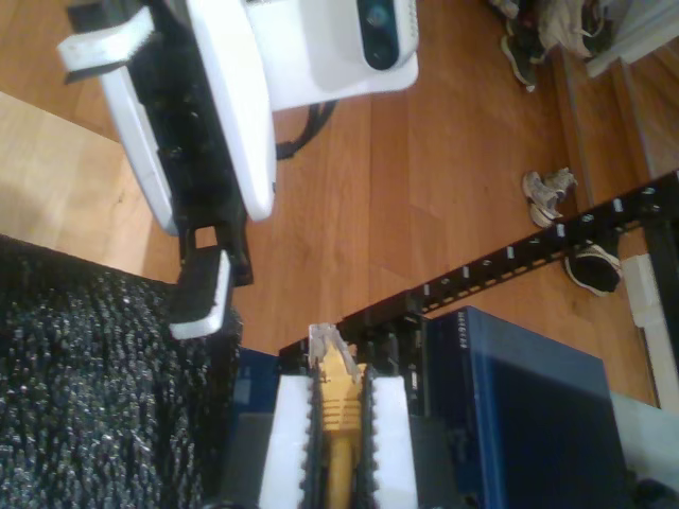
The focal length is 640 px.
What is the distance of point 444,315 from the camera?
0.547 metres

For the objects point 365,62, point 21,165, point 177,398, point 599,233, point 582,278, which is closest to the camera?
point 365,62

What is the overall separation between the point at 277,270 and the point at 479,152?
143.5cm

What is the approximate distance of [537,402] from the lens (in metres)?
0.549

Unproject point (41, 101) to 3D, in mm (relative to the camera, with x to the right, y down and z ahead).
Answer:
(-757, -374, 1616)

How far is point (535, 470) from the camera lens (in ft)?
1.679

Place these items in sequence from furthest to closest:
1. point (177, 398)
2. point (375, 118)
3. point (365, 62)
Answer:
point (375, 118), point (177, 398), point (365, 62)

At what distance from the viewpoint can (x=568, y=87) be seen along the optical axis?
3.602m

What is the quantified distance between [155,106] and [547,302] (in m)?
2.717

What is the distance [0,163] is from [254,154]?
18.12 inches

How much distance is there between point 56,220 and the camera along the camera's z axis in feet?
2.146

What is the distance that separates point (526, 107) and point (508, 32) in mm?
517

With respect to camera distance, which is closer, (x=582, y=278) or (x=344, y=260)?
(x=344, y=260)

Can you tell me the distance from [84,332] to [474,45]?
10.390ft

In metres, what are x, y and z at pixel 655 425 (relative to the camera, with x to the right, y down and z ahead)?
(0.400, 0.226, 0.847)

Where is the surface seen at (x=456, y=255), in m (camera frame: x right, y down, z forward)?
(0.432, 0.012, 2.548)

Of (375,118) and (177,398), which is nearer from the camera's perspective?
(177,398)

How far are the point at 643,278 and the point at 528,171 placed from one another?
807 millimetres

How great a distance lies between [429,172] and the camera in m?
2.629

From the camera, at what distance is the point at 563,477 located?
53.4 centimetres

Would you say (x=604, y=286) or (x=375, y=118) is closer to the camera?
(x=375, y=118)

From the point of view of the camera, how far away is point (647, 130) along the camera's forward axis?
3634 millimetres

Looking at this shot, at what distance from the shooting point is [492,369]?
52.3 cm
